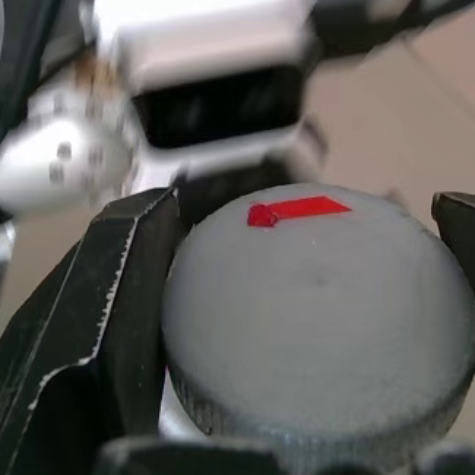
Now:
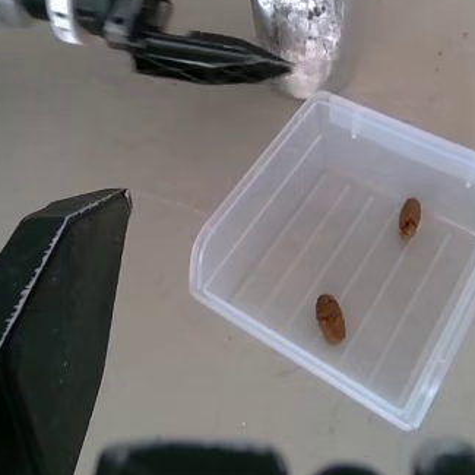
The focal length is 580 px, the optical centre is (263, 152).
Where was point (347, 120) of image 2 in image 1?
out of view
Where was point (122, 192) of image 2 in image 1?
on the gripper
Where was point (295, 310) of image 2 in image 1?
out of view
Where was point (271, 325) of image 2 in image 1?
out of view
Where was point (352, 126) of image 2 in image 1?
out of view
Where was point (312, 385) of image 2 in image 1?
out of view
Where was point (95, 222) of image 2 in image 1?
on the gripper
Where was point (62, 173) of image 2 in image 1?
out of view
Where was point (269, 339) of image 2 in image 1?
out of view
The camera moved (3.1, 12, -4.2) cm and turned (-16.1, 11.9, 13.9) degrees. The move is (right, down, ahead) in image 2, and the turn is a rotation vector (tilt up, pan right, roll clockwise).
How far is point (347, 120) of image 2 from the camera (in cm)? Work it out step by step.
Match in image 1: out of view, so can't triangulate
Depth by eye ~ 27.4 cm
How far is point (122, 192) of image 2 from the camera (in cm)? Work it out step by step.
Match in image 1: it moves with the camera, so can't triangulate
Depth by eye ~ 9.8 cm
